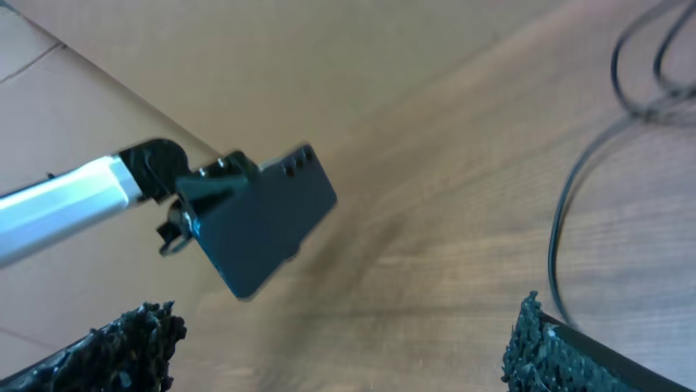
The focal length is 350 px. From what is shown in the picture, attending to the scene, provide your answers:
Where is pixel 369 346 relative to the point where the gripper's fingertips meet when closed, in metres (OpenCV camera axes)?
(0.029, 0.145, 0.322)

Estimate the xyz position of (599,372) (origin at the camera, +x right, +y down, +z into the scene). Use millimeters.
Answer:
(46, 33, 64)

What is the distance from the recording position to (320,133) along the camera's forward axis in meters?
0.882

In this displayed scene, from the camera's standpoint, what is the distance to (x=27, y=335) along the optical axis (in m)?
0.808

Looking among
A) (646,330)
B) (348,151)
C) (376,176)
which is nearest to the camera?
(646,330)

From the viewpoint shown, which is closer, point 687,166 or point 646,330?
point 646,330

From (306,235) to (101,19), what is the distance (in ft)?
2.665

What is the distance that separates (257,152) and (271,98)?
0.235m

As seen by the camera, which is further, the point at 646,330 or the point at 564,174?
the point at 564,174

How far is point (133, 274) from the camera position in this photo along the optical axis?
3.012 ft

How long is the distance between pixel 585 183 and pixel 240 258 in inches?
12.55

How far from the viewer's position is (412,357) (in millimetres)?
365

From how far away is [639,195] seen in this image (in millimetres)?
290

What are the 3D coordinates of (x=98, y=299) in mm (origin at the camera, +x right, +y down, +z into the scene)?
(-615, 263, 873)

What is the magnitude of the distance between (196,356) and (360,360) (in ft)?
1.698

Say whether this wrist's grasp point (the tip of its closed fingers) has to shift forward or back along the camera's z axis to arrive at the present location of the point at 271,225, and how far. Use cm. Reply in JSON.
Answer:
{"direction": "forward", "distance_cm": 21.0}

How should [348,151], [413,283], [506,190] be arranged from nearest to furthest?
[506,190]
[413,283]
[348,151]

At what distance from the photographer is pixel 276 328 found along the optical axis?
0.590 m

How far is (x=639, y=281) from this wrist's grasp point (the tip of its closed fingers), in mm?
274

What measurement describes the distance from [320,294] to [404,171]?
0.771ft

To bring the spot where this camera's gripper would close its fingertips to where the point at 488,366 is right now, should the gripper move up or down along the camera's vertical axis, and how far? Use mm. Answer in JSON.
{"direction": "down", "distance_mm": 114}

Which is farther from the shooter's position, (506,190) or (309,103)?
(309,103)

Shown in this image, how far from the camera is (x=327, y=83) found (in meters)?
0.753

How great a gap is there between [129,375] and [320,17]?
2.180 feet

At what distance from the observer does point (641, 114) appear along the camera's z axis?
1.072 feet

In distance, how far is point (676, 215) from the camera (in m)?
0.264

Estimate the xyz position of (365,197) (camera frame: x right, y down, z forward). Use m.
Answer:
(0.036, 0.005, 0.611)
